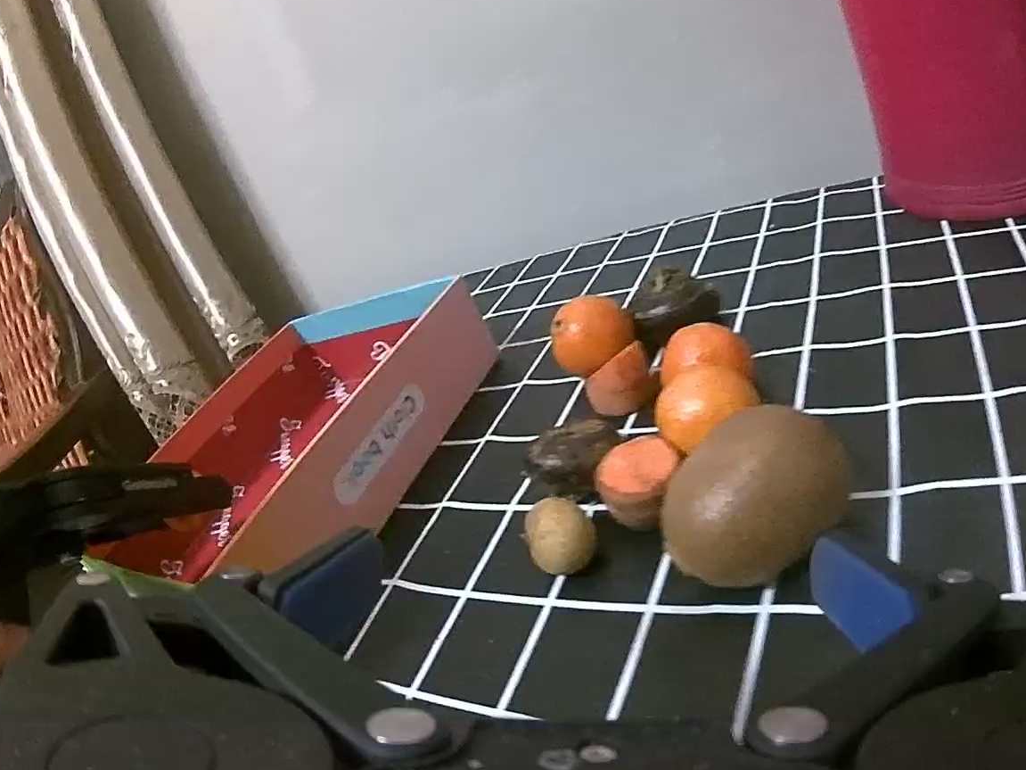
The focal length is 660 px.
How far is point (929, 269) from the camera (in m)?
0.30
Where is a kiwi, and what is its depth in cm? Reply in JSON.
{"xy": [765, 483], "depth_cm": 17.9}
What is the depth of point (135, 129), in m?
0.55
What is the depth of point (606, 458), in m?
0.23
